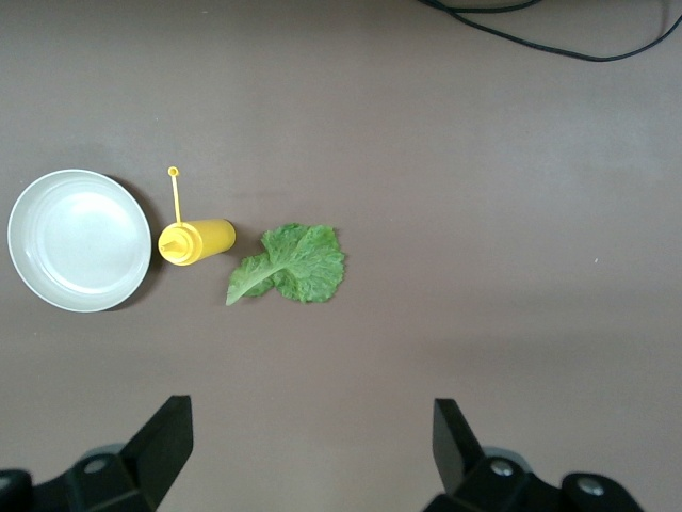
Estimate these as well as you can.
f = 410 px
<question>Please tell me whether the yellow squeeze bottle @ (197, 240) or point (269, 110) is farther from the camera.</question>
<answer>point (269, 110)</answer>
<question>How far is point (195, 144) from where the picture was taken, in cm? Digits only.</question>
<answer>57.1</answer>
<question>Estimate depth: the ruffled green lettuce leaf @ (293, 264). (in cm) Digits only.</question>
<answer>56.8</answer>
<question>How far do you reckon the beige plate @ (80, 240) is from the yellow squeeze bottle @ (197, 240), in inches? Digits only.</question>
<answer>10.0</answer>
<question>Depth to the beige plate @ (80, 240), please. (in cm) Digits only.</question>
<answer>58.2</answer>
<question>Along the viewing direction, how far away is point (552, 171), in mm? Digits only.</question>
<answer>569</answer>
